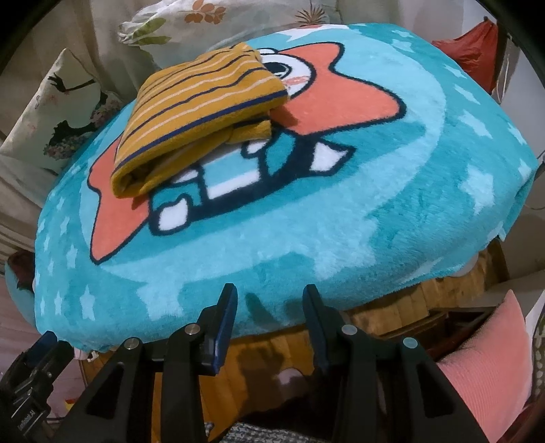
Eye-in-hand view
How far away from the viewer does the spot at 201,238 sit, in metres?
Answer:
0.175 metres
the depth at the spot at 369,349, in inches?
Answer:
2.4 inches
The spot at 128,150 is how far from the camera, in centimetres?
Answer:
16.5 centimetres
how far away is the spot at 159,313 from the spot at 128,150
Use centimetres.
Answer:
16.3 centimetres
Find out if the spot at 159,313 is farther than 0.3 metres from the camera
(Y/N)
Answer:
N
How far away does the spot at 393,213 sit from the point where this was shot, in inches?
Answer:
5.6 inches
